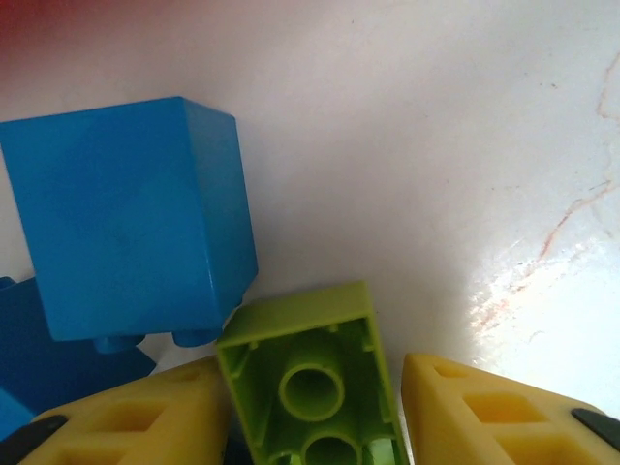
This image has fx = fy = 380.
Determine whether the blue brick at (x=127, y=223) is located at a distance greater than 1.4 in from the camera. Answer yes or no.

yes

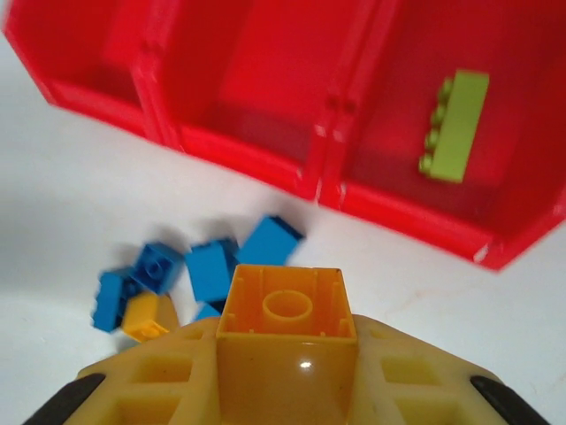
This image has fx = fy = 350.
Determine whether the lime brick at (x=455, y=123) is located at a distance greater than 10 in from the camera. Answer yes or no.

no

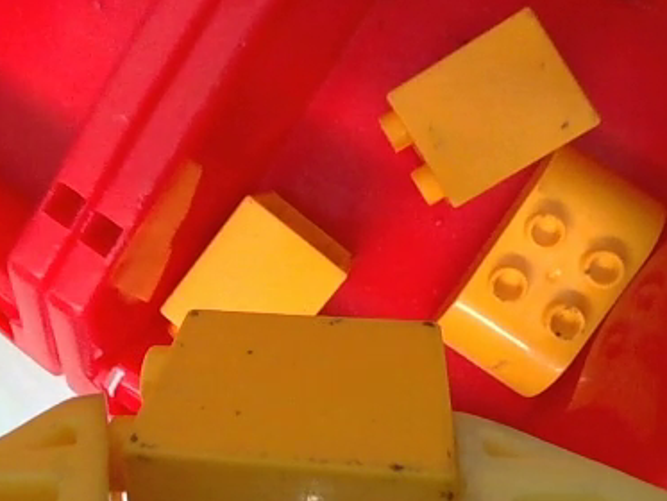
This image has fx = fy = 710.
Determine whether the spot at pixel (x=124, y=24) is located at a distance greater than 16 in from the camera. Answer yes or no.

no

